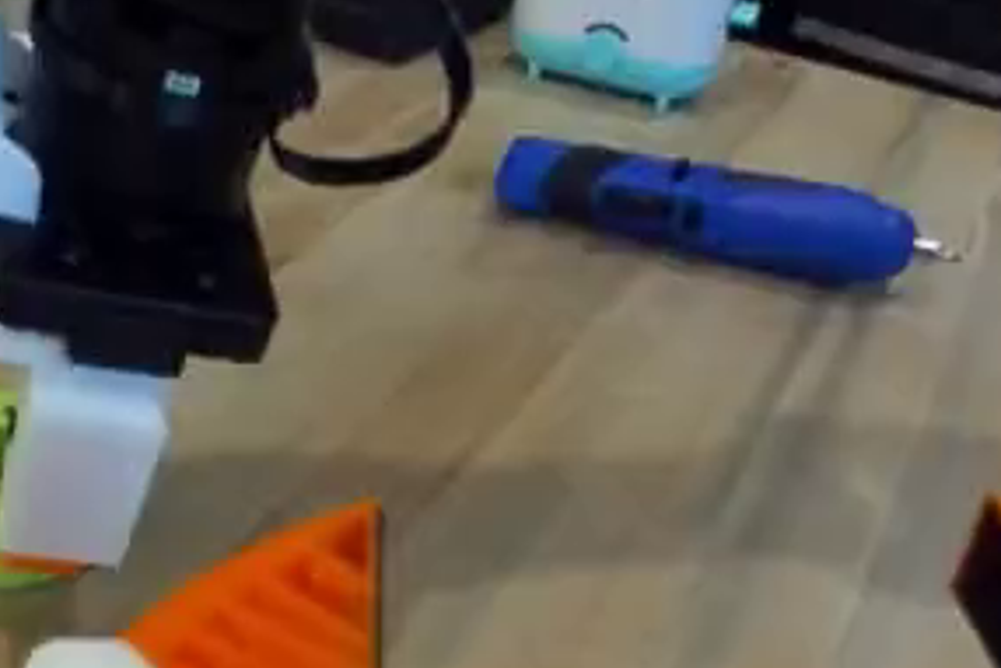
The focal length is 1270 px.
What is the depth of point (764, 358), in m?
0.57
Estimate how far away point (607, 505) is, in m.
0.47
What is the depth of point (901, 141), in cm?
79.8
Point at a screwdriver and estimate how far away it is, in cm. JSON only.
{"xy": [813, 232], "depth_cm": 60.6}
